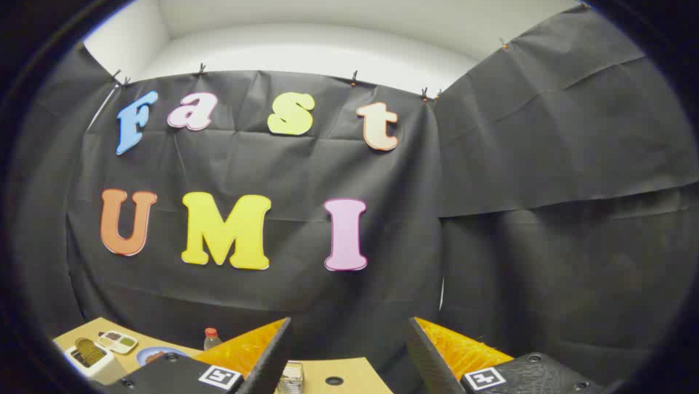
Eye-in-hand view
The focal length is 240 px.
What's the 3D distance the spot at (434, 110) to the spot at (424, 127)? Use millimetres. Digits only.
160
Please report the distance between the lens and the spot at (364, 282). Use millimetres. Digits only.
871
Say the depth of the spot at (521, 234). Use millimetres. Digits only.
565
